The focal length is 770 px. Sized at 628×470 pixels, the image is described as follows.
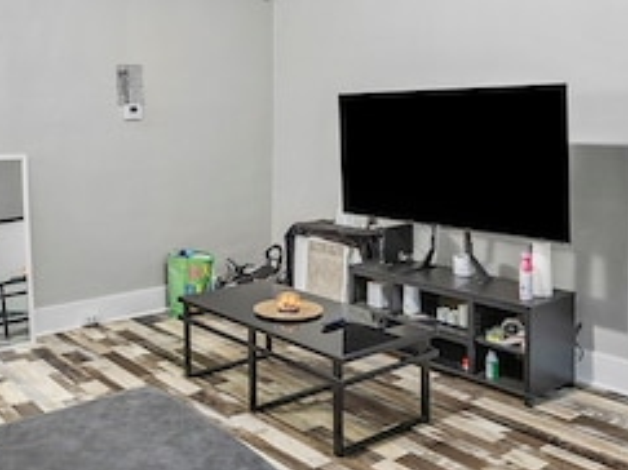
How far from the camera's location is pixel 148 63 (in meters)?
5.29

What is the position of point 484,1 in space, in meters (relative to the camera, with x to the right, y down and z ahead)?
(0.95, -1.32, 4.54)

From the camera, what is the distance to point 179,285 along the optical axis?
539 centimetres

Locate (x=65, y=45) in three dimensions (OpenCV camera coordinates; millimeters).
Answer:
(-1599, -1210, 4860)

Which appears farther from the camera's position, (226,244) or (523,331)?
(226,244)

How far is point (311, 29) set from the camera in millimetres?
5688

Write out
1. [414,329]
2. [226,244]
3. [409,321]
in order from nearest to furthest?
[414,329] → [409,321] → [226,244]

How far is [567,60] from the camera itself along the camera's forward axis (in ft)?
13.8

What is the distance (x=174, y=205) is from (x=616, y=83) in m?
2.98

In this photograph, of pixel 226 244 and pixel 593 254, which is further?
pixel 226 244

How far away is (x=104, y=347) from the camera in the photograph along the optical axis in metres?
4.66

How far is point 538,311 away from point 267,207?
2756mm

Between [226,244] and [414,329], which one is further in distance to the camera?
[226,244]

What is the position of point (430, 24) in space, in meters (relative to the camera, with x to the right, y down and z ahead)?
(0.69, -1.28, 4.84)

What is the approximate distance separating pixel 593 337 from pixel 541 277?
20.5 inches

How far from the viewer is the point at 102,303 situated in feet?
17.0

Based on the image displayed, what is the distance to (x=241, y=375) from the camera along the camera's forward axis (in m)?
4.21

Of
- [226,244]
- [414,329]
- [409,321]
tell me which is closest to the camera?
[414,329]

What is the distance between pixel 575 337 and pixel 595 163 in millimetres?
908

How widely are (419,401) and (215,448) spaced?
1.96 meters

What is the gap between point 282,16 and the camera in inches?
233

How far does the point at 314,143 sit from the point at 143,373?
2.30m

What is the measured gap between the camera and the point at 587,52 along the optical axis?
13.5ft
